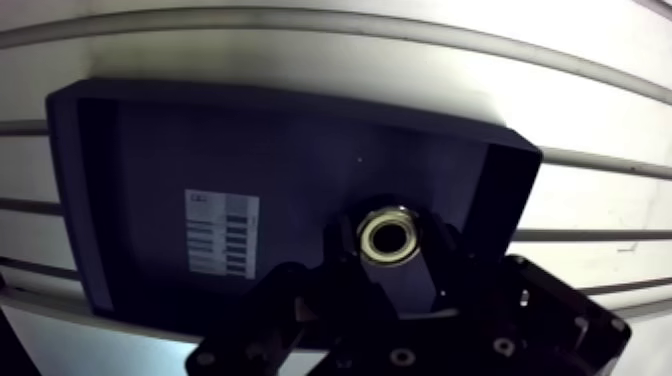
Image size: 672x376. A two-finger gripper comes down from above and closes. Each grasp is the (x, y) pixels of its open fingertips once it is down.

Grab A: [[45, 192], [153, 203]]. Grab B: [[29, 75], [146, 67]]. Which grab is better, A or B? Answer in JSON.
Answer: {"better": "A", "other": "slips"}

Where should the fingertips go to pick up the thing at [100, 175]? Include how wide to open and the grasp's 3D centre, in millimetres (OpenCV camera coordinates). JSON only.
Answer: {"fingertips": [[219, 141], [244, 46]], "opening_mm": 42, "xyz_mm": [-37, -39, 150]}

